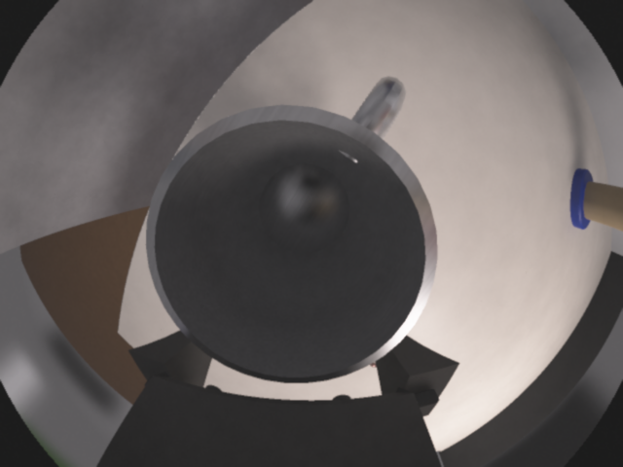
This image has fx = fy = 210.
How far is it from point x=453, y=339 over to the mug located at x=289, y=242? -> Approximately 0.201 m.
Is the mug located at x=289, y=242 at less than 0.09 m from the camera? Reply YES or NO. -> NO
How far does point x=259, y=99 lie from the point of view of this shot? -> Looks like 0.125 m.
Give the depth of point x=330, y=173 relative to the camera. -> 0.134 m or so.
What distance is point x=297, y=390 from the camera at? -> Estimated at 0.193 m.
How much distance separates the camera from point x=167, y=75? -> Depth: 0.245 m.
